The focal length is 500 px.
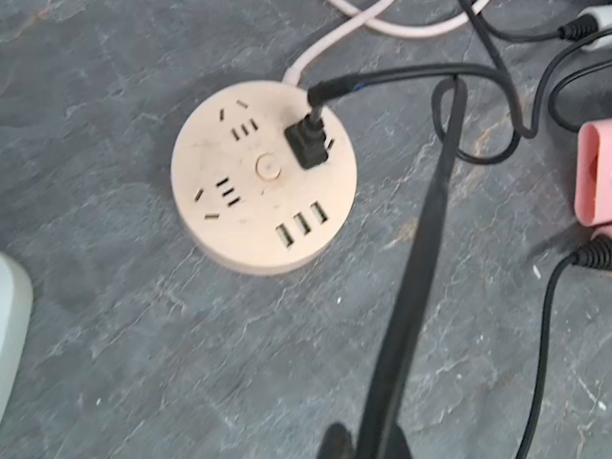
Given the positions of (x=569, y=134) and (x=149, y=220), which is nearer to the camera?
(x=149, y=220)

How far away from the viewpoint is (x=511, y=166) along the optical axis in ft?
1.164

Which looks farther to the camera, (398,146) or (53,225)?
(398,146)

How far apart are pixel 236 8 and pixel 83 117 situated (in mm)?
123

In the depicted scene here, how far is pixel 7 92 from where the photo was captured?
314 mm

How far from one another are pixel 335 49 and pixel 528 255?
19.7 cm

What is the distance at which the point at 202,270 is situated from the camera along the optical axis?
309 mm

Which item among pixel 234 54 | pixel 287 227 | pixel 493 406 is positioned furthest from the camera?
pixel 234 54

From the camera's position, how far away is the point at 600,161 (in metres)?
0.315

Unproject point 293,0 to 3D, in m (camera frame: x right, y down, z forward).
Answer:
(-0.009, -0.160, 0.357)

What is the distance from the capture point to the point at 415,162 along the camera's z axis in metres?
0.344

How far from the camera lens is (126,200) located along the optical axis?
1.020ft

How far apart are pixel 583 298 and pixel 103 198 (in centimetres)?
32.3

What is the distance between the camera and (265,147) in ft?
0.983

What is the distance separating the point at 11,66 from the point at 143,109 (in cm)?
7.9

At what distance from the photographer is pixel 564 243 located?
1.144 feet

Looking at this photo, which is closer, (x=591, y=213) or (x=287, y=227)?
(x=287, y=227)

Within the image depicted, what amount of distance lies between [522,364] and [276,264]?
0.175 meters

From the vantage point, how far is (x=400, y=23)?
1.205 ft

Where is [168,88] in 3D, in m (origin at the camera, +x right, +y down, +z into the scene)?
(-0.088, -0.088, 0.329)

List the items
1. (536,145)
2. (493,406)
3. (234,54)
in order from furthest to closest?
(536,145), (234,54), (493,406)

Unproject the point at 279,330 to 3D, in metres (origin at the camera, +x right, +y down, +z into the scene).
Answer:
(-0.014, 0.054, 0.308)

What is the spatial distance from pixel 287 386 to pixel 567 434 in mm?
183
